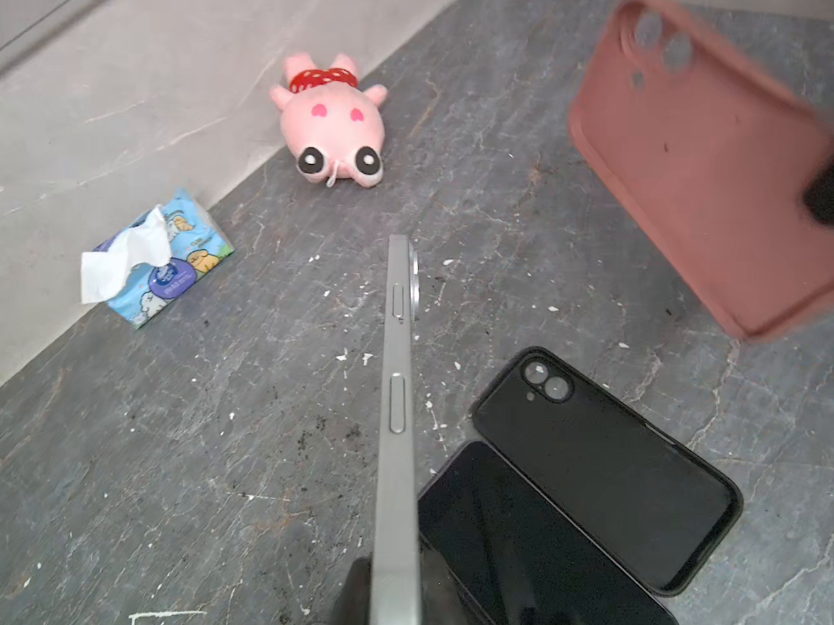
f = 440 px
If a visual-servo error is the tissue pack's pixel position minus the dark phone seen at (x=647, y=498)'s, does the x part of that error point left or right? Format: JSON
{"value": "left"}

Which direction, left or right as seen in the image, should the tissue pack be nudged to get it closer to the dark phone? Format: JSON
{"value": "right"}

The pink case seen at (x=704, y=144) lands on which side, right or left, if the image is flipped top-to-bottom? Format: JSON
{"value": "right"}

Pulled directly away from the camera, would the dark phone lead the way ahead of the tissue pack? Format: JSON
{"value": "no"}

